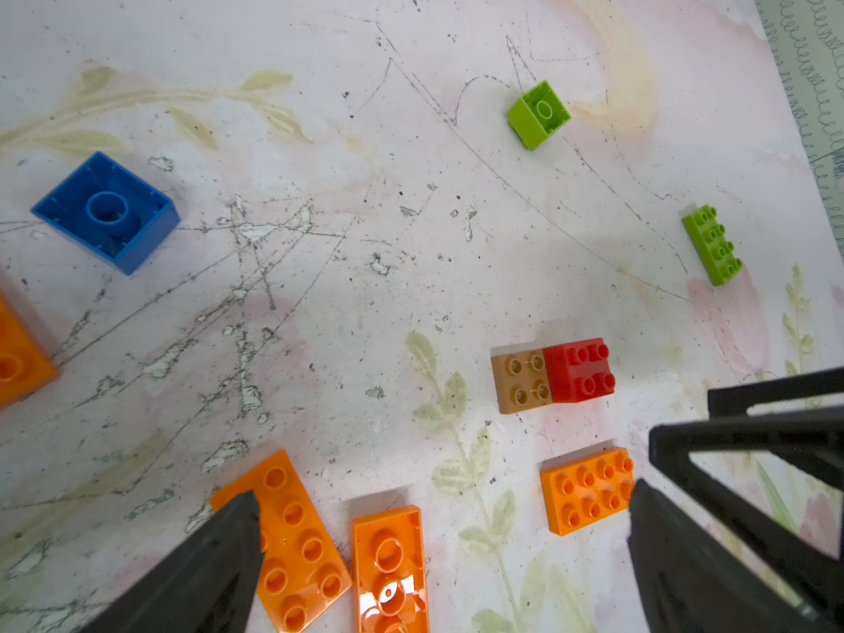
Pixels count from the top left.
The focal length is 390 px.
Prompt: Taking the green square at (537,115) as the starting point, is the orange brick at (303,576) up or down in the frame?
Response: down

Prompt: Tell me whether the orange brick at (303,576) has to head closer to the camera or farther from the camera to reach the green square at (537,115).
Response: farther

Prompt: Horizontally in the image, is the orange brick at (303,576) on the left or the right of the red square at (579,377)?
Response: left

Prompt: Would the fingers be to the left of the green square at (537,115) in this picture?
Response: Yes

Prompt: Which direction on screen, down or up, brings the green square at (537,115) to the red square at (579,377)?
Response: down

